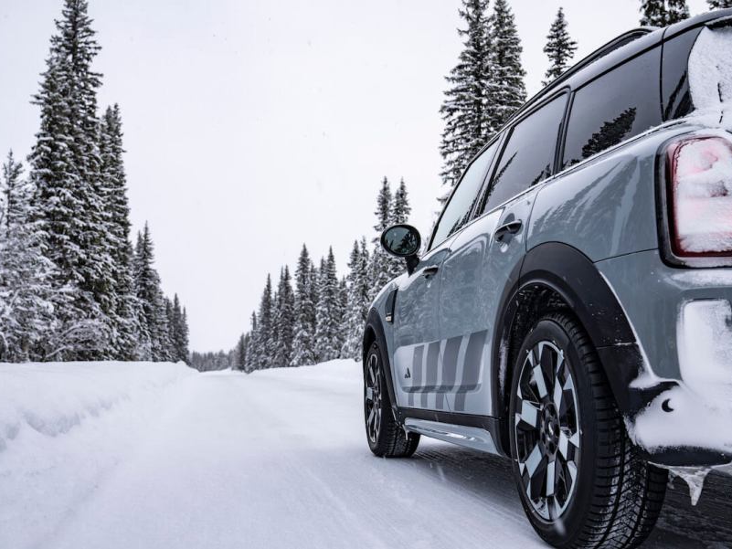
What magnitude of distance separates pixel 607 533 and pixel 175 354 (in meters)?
77.3

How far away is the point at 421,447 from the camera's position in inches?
202

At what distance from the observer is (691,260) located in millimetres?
1604

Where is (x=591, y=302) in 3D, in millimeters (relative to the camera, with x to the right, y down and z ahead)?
(748, 94, 1866)

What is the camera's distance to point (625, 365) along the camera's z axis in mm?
1713

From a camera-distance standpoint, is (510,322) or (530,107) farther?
(530,107)

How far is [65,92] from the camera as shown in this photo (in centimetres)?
2719

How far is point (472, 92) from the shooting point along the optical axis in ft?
81.0

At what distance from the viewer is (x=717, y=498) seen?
2889 millimetres

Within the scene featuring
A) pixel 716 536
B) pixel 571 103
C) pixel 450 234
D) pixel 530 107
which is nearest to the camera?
pixel 716 536

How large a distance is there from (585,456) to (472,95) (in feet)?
80.2

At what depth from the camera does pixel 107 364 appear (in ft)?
32.9

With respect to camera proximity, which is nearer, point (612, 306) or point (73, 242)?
point (612, 306)

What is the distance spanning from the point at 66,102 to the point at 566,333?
30.1 meters

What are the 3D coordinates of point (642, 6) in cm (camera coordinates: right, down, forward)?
(874, -844, 1780)

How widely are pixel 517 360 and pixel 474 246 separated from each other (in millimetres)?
791

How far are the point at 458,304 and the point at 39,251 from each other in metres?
19.9

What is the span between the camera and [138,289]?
52004 millimetres

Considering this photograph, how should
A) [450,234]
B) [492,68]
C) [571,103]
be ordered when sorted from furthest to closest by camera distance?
[492,68] > [450,234] > [571,103]

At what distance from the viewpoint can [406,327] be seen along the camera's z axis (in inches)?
156

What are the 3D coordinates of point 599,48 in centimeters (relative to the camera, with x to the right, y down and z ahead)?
(114, -110, 274)

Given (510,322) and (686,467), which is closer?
(686,467)

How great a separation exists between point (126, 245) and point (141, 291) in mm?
13658
